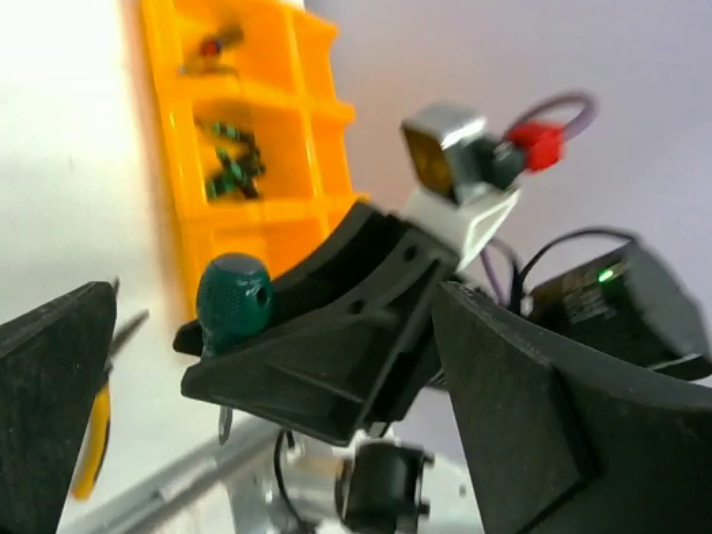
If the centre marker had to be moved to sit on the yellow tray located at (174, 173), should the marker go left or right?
left
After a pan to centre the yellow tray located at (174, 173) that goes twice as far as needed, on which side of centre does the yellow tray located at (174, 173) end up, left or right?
right
